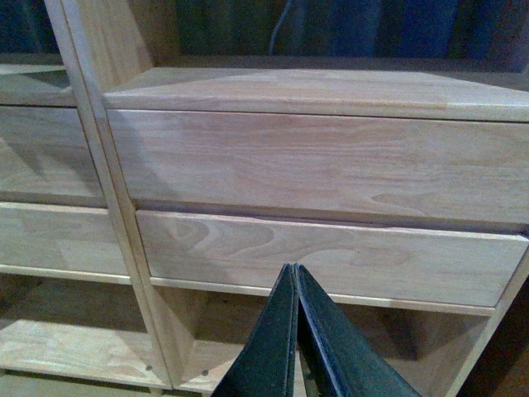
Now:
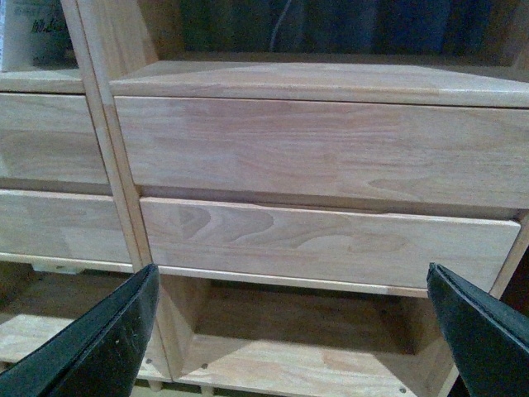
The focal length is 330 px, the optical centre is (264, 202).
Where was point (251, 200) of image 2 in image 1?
[250, 214]
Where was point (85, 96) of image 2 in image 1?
[77, 109]
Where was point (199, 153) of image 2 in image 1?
[196, 167]
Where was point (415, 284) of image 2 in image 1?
[418, 298]
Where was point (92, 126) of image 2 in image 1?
[85, 139]
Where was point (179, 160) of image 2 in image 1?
[176, 174]
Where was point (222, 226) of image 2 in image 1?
[221, 239]
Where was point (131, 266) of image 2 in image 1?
[129, 278]
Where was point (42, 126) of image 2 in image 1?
[33, 139]
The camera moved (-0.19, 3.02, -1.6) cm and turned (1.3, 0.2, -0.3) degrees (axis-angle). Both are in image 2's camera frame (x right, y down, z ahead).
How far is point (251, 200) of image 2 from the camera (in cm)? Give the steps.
In image 1: (250, 214)
Lens distortion: small
With the camera's turn undone = (250, 214) rotated by (-1.3, -0.2, 0.3) degrees = (249, 221)
Parallax in y = 221 − 200 = 21 px
Pixels from centre = 221 − 202 = 19 px
Depth = (focal length × move down − pixels from centre × move ahead) / parallax = (330 × 3.02 − 19 × (-1.6)) / 21 = (996.6 − (-30.4)) / 21 = 1027 / 21 = 48.9 cm
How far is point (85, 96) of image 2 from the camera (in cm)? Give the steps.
In image 1: (77, 109)
Lens distortion: small
With the camera's turn undone = (77, 109) rotated by (-1.3, -0.2, 0.3) degrees = (77, 116)
Parallax in y = 116 − 96 = 20 px
Pixels from centre = 116 − 202 = -86 px
Depth = (focal length × move down − pixels from centre × move ahead) / parallax = (330 × 3.02 − (-86) × (-1.6)) / 20 = (996.6 − 137.6) / 20 = 859 / 20 = 43.0 cm
